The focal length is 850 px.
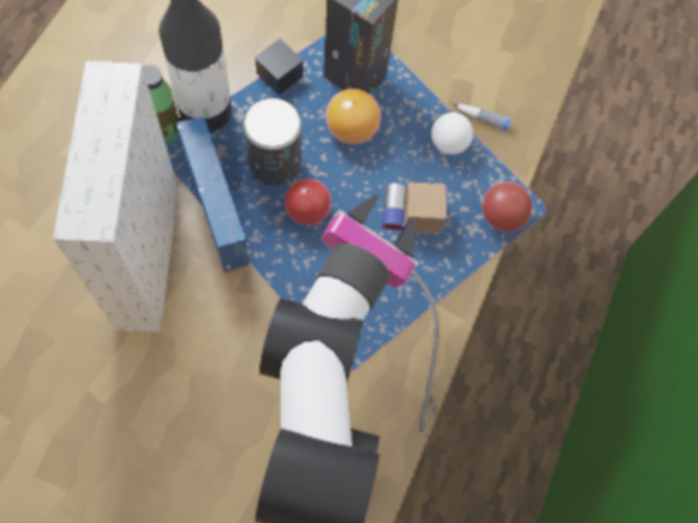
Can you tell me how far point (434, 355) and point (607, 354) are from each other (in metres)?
0.796

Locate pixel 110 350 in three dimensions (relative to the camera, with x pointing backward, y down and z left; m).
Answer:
(-1.075, 0.111, 0.298)

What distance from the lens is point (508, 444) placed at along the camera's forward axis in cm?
181.7

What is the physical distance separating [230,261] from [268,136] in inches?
6.57

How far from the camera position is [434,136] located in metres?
1.172

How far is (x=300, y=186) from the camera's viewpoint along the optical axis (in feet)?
3.648

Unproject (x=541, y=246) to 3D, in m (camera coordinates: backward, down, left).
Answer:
(-1.993, -0.037, -0.454)

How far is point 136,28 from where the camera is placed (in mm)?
1257

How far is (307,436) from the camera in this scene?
2.540 feet

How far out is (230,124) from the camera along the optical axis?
3.946 ft

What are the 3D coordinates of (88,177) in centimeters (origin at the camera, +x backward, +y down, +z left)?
(-84.0, -8.3, 25.6)

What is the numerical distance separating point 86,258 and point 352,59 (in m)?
0.480

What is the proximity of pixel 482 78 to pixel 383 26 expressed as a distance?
22.6 cm

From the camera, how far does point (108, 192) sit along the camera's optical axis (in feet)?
2.738

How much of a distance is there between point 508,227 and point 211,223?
1.274 ft

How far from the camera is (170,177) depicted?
43.30 inches

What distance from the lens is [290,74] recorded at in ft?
3.949
